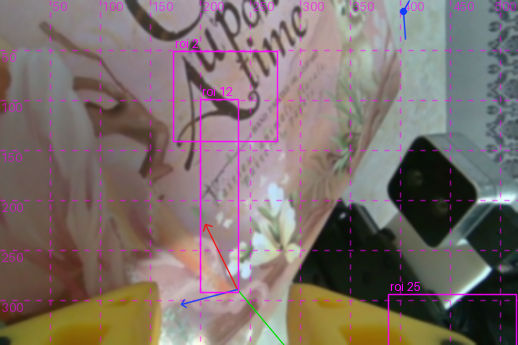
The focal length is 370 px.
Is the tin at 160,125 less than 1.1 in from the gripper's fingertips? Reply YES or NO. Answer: NO
